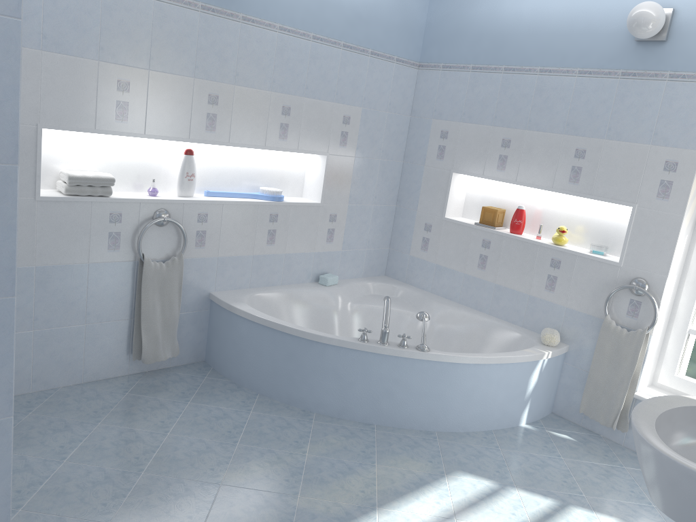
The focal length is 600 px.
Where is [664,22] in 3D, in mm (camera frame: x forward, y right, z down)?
(3064, 1608, -1211)

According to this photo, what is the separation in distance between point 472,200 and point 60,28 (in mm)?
2773

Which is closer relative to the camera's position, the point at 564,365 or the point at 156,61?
the point at 156,61

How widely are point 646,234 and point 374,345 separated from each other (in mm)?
1600

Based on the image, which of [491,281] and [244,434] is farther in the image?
[491,281]

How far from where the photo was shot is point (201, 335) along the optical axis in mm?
3675

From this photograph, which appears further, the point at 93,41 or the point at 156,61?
the point at 156,61

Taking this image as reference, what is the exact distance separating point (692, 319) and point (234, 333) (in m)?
2.56

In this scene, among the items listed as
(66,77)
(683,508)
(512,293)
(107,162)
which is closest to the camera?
(683,508)

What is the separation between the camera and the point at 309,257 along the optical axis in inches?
162

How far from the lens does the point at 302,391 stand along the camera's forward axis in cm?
329

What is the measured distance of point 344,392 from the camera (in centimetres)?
323

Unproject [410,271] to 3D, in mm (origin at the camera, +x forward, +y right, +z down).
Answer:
(4506, 470, 79)

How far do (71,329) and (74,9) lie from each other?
5.12 ft

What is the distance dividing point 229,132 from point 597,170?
212cm

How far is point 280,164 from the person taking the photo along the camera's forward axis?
3.98 metres

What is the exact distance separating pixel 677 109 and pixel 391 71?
1840 millimetres

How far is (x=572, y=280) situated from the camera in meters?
3.59

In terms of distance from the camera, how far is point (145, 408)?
10.1 feet

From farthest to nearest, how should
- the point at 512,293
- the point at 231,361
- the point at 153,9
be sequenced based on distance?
the point at 512,293, the point at 231,361, the point at 153,9

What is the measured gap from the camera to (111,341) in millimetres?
3285

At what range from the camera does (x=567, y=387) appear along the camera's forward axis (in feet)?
12.0

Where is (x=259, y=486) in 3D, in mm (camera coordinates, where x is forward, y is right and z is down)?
(2567, -375, 960)
